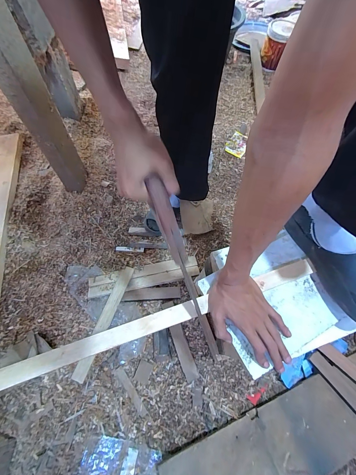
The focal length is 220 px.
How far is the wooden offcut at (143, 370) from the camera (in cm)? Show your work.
Edge pixels: (147, 361), (139, 382)
True size: about 6.6 cm
Size in pixels = sqrt((147 - 139)^2 + (382 - 361)^2) = 22 px
Distance from the camera = focal length * true size / size in pixels = 220 * 6.6 / 22 = 66.0 cm
